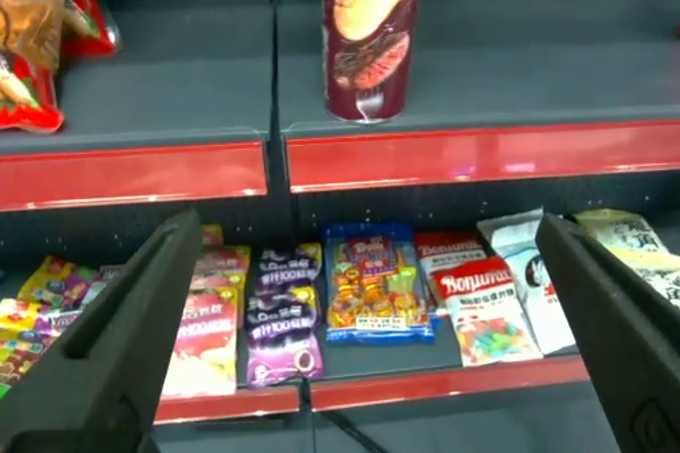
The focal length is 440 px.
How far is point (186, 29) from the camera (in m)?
0.479
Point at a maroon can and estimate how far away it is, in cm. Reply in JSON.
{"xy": [368, 25], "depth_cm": 28.4}
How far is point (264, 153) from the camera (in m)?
0.332
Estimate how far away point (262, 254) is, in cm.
77.0
